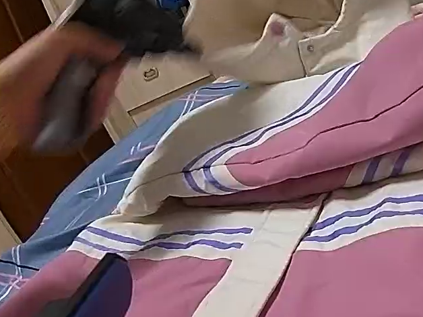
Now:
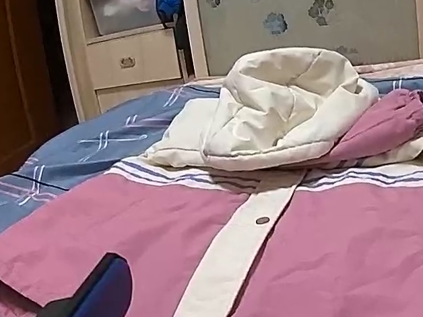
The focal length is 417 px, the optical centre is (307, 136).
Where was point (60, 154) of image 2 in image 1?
[60, 214]
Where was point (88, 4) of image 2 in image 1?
hidden
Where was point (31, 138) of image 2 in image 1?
hidden
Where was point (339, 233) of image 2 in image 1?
out of view
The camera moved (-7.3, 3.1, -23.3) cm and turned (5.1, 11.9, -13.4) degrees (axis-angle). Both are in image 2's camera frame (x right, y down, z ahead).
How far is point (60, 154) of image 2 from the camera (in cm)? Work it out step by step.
In image 1: (60, 214)
Lens distortion: too large to triangulate
Depth by eye ≈ 76.2 cm
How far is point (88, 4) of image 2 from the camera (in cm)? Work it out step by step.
In image 1: hidden, so can't triangulate
Depth by eye ≈ 148.6 cm
